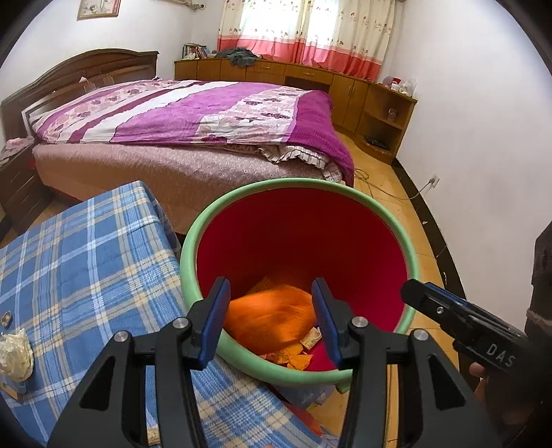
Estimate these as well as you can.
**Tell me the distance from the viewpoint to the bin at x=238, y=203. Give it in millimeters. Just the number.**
251

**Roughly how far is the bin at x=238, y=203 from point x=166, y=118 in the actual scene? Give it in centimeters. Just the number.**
63.2

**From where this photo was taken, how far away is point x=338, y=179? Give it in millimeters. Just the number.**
555

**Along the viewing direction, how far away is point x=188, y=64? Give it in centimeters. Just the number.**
223.3

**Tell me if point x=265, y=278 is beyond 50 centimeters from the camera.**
Nope

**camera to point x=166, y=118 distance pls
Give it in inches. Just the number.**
24.7

